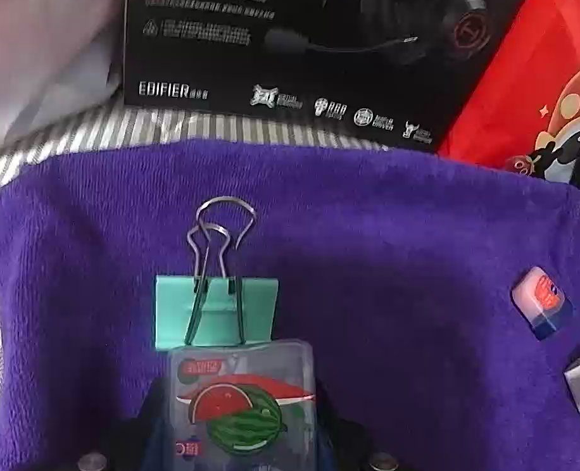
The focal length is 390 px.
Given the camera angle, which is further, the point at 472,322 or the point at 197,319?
the point at 472,322

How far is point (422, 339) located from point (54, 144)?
208 millimetres

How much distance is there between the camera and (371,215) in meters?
0.188

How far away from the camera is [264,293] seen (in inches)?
5.07

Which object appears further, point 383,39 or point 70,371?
point 383,39

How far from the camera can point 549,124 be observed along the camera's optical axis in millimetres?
216

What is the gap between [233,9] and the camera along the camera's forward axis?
0.563ft

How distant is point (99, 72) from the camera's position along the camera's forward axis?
183mm

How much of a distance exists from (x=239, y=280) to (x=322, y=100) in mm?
141

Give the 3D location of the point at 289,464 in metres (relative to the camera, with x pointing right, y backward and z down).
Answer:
(0.001, -0.080, 0.053)

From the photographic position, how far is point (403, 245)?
189mm

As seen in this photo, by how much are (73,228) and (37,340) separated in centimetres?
4.4

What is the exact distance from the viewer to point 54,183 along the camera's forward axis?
0.389 ft

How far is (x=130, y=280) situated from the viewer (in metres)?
0.130

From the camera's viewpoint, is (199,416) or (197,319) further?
(197,319)

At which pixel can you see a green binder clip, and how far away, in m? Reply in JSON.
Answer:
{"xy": [216, 310], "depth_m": 0.124}

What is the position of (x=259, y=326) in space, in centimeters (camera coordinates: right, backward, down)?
(-1.0, -13.0, 3.1)

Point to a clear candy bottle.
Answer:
(242,459)

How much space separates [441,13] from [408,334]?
0.559 feet

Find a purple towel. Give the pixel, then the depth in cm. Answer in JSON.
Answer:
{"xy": [401, 256], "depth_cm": 18.4}
